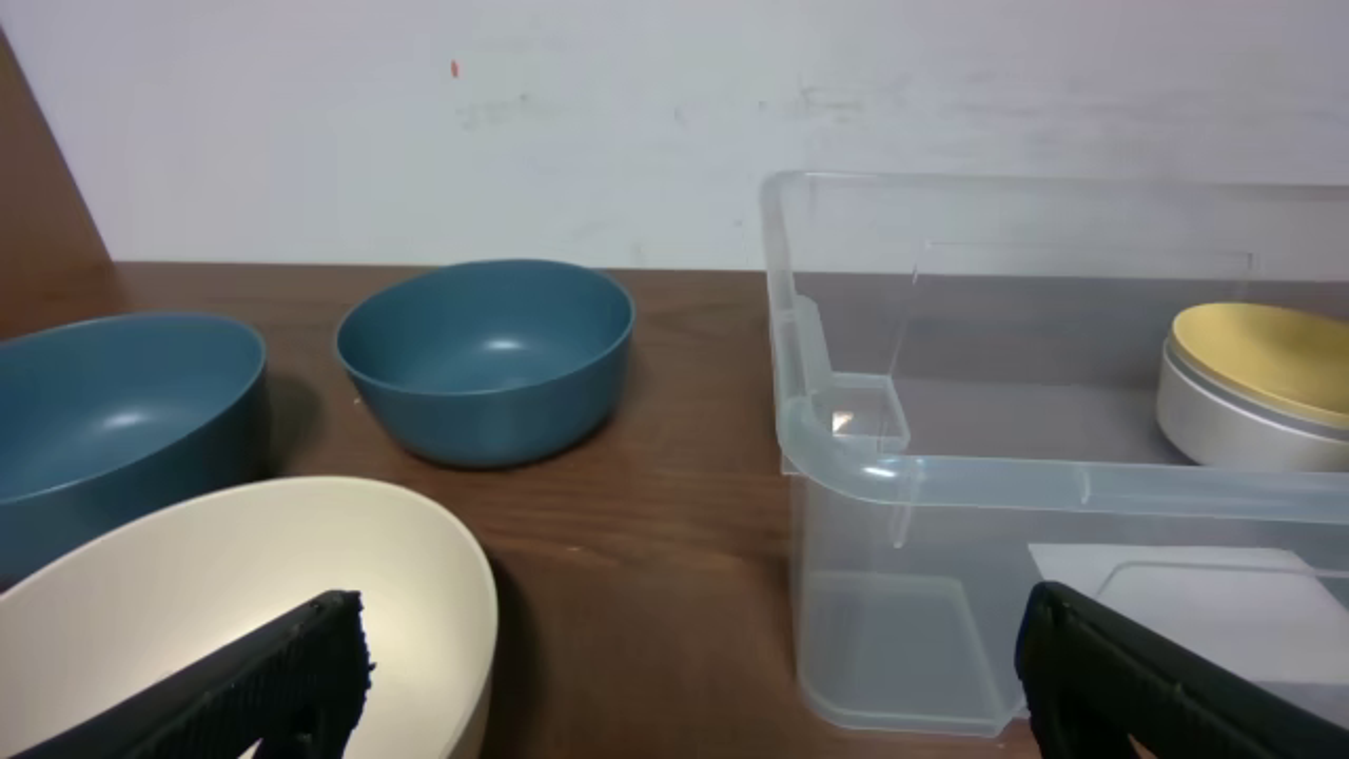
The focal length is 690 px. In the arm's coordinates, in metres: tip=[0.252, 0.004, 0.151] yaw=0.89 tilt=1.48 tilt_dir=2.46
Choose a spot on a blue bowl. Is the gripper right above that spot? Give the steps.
Blue bowl: pixel (485, 346)
Where the gripper would land: below the image
Error right in the image ≈ -0.128 m
Error up in the image ≈ 0.352 m
Image right, in the arm's axes = (cos(yaw), sin(yaw)) = (cos(0.89), sin(0.89)) = (0.629, 0.777)
Image up, in the arm's axes = (-sin(yaw), cos(yaw)) = (-0.777, 0.629)
Move = error right * image right + error up * image up = -0.128 * (0.629, 0.777) + 0.352 * (-0.777, 0.629) = (-0.354, 0.122) m
Goal = tip + move = (0.252, 0.004) + (-0.354, 0.122) = (-0.102, 0.126) m
Length of the move = sqrt((-0.354)^2 + 0.122^2) = 0.374 m
Lined up (within 0.02 m)? 0.374 >= 0.02, so no
